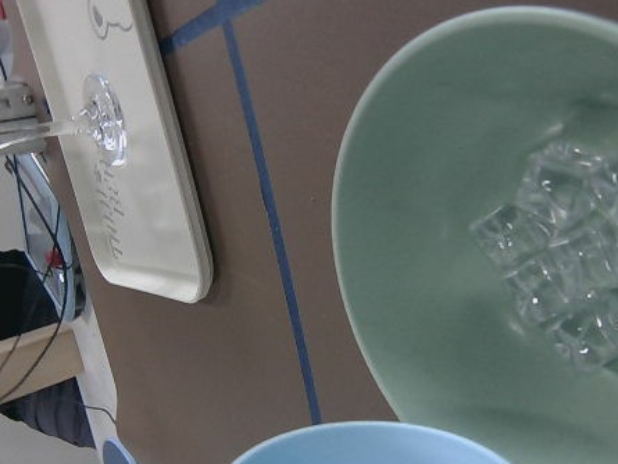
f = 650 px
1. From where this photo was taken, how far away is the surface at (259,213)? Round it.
The camera is 0.36m from the surface at (259,213).
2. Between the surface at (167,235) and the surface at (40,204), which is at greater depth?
The surface at (40,204), by depth.
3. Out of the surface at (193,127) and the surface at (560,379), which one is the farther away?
Farther: the surface at (193,127)
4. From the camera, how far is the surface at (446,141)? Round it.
Its depth is about 0.19m.
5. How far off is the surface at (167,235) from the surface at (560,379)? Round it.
It comes to 0.33m.
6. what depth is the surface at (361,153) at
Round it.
0.19m, roughly.
